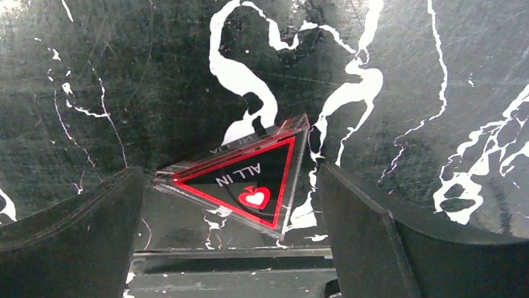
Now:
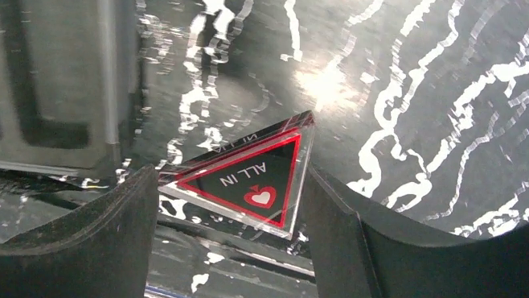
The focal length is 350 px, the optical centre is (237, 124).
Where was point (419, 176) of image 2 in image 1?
[349, 67]
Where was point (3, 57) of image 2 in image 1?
out of view
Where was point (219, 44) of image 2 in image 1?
out of view
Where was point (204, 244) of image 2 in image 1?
hidden
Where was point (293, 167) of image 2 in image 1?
moved
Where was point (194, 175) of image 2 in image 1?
moved
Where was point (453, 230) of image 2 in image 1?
[465, 137]
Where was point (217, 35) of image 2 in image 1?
out of view
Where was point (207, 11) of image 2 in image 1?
out of view
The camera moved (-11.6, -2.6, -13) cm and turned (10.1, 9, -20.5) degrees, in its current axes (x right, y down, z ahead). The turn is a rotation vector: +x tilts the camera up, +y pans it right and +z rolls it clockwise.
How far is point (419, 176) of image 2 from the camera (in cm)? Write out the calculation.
Same point in image 1: (349, 67)
Lens distortion: small
Corrected for the turn = (349, 67) rotated by (-10.1, -9, 20.5) degrees = (293, 160)
Disparity in x = 293 - 419 = -126 px
Pixels from centre = 293 - 237 = 56 px
Depth = (focal length * move right - pixels from centre * move ahead) / disparity = (350 * (-11.6) - 56 * (-13)) / (-126) = (-4060 - (-728)) / (-126) = -3332 / (-126) = 26.4 cm
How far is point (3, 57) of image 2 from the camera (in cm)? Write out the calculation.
Same point in image 1: out of view, so can't triangulate
Depth by eye ≈ 17.8 cm
